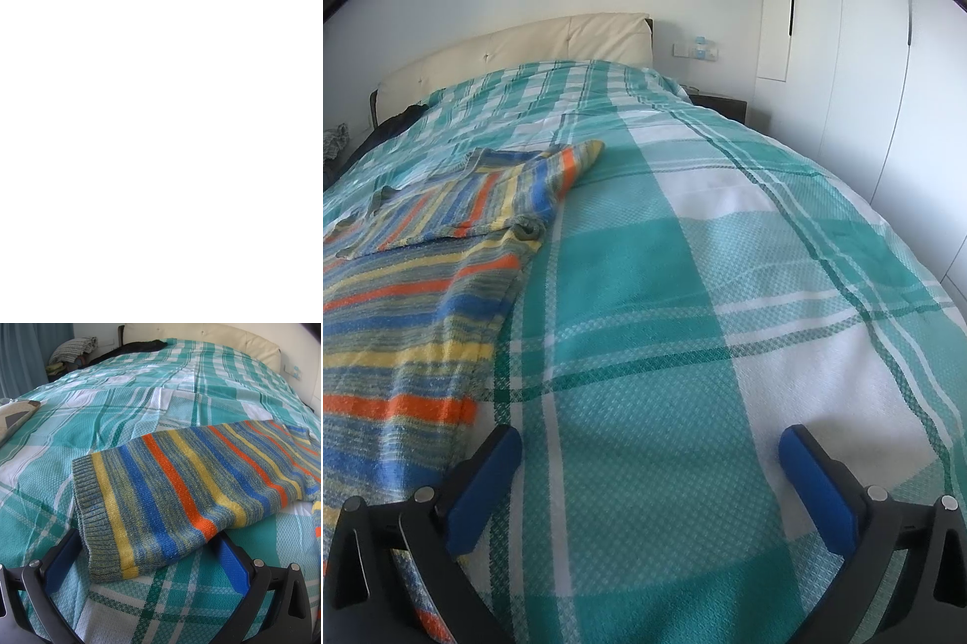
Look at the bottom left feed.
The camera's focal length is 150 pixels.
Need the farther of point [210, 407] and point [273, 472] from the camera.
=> point [210, 407]
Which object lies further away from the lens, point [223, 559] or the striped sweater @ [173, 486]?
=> striped sweater @ [173, 486]
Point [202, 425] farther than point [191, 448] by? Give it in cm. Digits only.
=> 3.4
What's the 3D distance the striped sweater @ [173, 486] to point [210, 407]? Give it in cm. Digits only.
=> 17.0
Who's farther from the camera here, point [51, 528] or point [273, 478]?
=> point [273, 478]
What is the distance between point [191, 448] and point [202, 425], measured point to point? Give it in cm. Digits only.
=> 5.6
